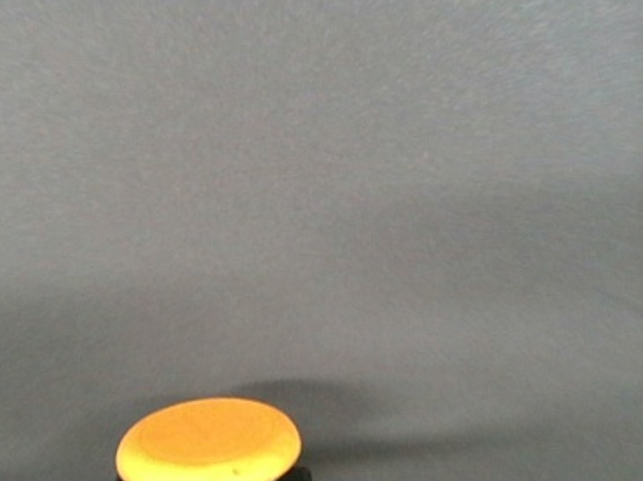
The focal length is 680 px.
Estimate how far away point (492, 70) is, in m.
0.166
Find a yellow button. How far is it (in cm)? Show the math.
Location: (211, 450)
Edges: (117, 451), (300, 451)
Size in the image = 300 - 117 = 183 px
Actual size ≈ 3.9 cm
Depth = focal length × actual size / size in the image = 680 × 3.9 / 183 = 14.5 cm
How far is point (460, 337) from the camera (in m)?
0.179
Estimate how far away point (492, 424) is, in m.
0.184
